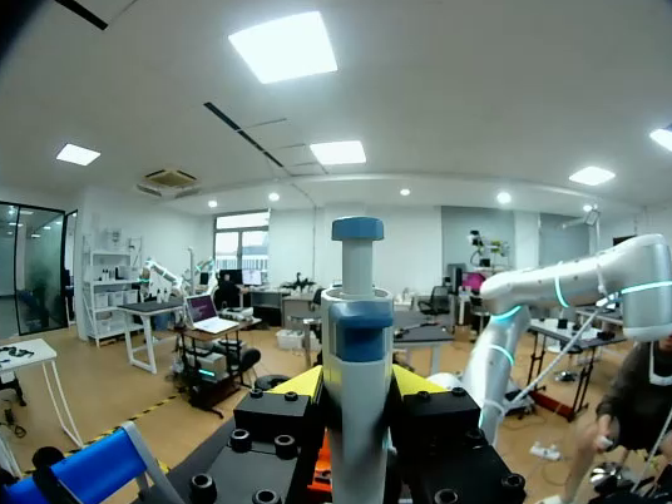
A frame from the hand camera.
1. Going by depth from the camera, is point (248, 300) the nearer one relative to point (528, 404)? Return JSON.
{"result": false}
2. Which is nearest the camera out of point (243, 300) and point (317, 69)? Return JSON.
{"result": "point (317, 69)"}
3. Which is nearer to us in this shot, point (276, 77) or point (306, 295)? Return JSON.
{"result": "point (276, 77)"}
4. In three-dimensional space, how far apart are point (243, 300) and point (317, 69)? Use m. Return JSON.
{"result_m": 4.75}
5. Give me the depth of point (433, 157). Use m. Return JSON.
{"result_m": 3.11}
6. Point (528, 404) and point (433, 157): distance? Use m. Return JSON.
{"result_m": 2.99}
